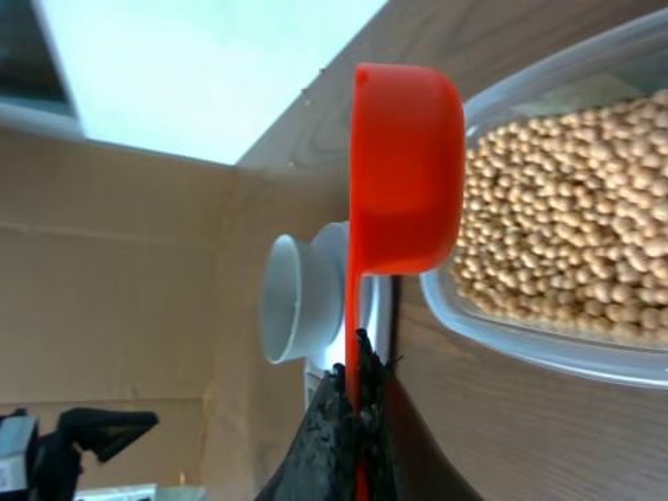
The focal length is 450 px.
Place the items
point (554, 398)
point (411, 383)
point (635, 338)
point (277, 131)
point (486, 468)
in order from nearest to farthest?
point (635, 338), point (554, 398), point (486, 468), point (411, 383), point (277, 131)

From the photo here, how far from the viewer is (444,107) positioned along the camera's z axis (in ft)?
0.320

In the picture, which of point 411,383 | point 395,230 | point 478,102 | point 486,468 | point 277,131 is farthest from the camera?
point 277,131

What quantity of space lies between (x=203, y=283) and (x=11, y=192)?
0.460 m

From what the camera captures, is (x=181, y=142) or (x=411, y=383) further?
(x=181, y=142)

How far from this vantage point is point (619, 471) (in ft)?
0.668

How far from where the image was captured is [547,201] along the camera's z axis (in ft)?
0.641

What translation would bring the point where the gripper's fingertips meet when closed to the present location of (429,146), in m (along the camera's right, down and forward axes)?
(0.017, -0.056, 0.000)

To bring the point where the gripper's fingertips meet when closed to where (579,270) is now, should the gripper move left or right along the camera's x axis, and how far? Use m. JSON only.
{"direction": "right", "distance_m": 0.097}

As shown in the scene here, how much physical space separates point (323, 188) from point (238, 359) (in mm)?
463

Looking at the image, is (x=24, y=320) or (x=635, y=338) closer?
(x=635, y=338)

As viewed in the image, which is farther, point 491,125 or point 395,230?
point 491,125

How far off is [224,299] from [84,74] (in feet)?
1.829

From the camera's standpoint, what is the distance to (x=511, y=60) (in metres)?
0.296

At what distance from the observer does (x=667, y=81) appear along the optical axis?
15.2 cm

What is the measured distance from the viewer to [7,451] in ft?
1.141

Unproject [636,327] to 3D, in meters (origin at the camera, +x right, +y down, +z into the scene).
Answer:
(0.105, 0.027, 0.152)

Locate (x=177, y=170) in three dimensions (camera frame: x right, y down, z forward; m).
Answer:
(-0.393, -0.202, 1.145)

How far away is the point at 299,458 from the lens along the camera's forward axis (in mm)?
67

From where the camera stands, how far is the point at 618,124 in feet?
0.555

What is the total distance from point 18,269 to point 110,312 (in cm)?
21.0

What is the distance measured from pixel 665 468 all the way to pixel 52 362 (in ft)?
3.776

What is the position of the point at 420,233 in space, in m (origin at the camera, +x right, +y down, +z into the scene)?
(0.019, -0.004, 0.096)

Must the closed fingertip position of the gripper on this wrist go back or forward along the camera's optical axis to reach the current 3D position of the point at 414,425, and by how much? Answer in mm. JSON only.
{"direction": "back", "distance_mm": 27}

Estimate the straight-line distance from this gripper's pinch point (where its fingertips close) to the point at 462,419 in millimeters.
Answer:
238

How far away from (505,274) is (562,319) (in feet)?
0.117

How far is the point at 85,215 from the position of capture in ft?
3.483
